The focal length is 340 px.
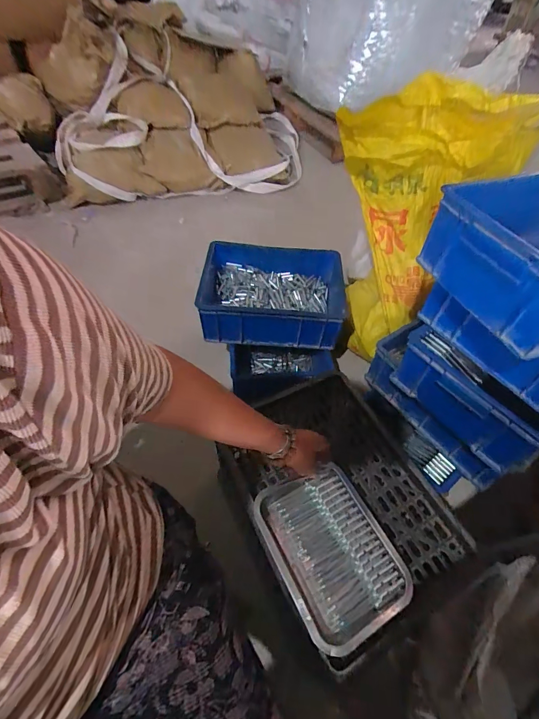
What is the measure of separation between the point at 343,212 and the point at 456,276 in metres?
1.18

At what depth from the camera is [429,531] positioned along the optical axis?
61.7 centimetres

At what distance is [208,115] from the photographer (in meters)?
1.92

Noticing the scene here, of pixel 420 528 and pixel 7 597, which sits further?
pixel 420 528

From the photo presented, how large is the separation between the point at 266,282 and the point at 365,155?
0.45 meters

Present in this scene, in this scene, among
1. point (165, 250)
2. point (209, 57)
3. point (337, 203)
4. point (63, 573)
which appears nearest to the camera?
point (63, 573)

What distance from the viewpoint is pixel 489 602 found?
1.902 ft

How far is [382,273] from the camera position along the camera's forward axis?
96.0 centimetres

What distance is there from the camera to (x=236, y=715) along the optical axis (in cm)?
33.1

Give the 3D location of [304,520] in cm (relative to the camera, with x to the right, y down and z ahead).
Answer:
(6.6, 29.2, 60.9)

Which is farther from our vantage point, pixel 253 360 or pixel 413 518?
pixel 253 360

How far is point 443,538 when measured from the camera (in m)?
0.61

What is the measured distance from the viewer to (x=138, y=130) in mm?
1911

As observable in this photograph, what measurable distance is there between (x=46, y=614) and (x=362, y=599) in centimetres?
47.4

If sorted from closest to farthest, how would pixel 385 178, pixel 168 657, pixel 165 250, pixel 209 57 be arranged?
pixel 168 657, pixel 385 178, pixel 165 250, pixel 209 57

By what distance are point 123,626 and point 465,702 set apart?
564 mm

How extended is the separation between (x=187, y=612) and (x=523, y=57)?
52.26 inches

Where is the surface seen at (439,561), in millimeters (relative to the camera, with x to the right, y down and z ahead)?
(308, 364, 595)

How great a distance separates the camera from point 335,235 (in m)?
1.67

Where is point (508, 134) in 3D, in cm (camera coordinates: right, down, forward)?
(47.4, -44.3, 65.4)

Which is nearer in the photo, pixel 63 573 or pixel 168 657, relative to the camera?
pixel 63 573

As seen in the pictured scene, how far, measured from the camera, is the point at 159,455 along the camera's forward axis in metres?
0.98

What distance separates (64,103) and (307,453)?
8.978 ft
